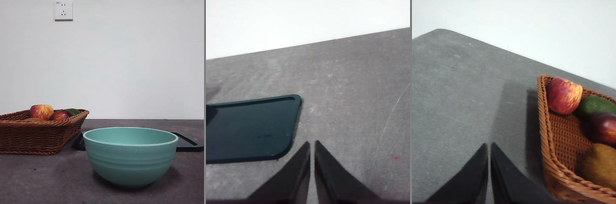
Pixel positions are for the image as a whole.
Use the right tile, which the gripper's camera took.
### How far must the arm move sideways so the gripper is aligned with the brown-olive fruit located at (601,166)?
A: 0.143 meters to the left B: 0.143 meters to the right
B

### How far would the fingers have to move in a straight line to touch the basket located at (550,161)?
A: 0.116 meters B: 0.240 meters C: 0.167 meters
A

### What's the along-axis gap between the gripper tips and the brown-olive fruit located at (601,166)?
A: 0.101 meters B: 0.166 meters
A

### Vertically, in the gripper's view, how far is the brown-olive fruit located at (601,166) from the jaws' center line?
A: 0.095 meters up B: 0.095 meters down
B

